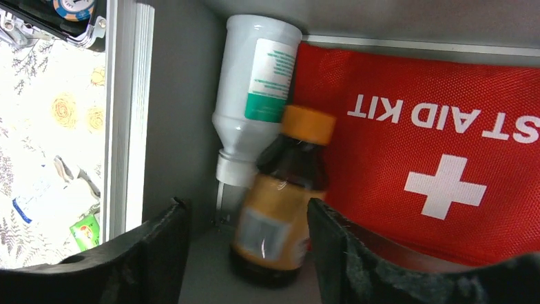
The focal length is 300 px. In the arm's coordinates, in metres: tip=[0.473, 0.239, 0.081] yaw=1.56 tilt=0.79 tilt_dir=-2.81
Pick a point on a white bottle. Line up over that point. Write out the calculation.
White bottle: pixel (263, 39)
Spot straight below the gripper: (262, 195)
Offset right in the image ≈ -0.001 m
Offset up in the image ≈ 0.087 m
Image right, in the arm's axes = (cos(yaw), sin(yaw)) = (cos(1.56), sin(1.56)) = (0.011, 1.000)
Image up, in the arm's axes = (-sin(yaw), cos(yaw)) = (-1.000, 0.011)
Move = offset right × image right + offset up × image up = -0.001 × (0.011, 1.000) + 0.087 × (-1.000, 0.011) = (-0.087, 0.000) m
Goal = tip + move = (0.473, 0.239) + (-0.087, 0.000) = (0.386, 0.239) m
Distance to move = √((-0.087)² + 0.000²) = 0.087 m
Already lined up (within 0.02 m)? 0.087 ≥ 0.02, so no
